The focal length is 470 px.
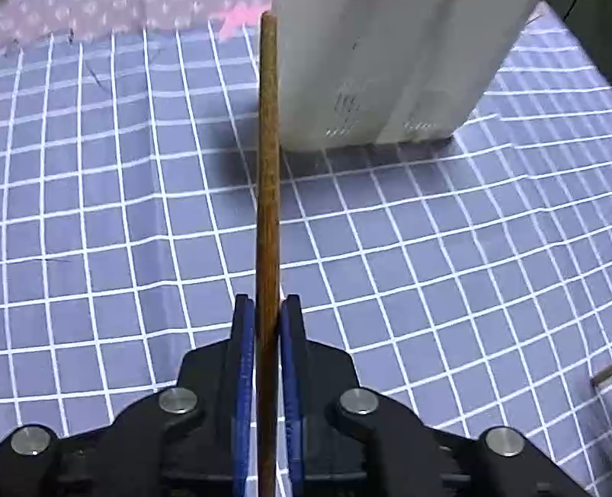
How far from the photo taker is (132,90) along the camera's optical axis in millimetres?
298

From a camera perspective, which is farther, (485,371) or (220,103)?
(220,103)

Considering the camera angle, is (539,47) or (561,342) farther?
(539,47)

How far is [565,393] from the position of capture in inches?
10.11

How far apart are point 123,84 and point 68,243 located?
126mm

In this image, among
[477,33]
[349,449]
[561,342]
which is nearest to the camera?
[349,449]

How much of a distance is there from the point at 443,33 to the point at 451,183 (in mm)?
115

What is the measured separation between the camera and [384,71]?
0.24 meters

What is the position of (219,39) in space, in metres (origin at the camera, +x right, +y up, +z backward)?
(-0.065, 0.160, -0.331)

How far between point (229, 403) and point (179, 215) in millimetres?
197

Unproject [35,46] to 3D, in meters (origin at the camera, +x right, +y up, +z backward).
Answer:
(-0.216, 0.159, -0.305)

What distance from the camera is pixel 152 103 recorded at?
0.29m

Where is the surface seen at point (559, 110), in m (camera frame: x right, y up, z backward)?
(0.230, 0.116, -0.363)

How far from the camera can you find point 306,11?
0.624ft

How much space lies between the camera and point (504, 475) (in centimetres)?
6.3

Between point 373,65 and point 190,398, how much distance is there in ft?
0.66

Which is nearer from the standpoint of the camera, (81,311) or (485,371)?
(81,311)

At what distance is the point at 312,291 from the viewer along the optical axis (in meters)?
0.26

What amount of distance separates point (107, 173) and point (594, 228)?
13.82 inches

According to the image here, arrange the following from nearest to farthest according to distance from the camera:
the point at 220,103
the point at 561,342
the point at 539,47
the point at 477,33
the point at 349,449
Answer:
the point at 349,449 → the point at 477,33 → the point at 561,342 → the point at 220,103 → the point at 539,47

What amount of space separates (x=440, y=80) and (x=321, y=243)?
11.8 centimetres

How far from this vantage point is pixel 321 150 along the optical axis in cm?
30.0

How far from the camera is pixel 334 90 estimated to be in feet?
0.81
